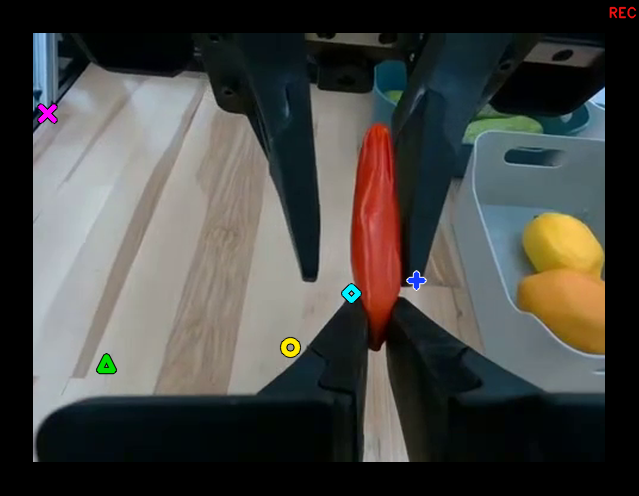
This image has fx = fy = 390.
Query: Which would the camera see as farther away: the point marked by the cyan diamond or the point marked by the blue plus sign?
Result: The point marked by the cyan diamond
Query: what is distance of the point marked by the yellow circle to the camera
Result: 27.1 centimetres
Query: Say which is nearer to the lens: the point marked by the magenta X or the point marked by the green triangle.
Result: The point marked by the green triangle
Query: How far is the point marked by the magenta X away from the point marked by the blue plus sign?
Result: 46.3 centimetres
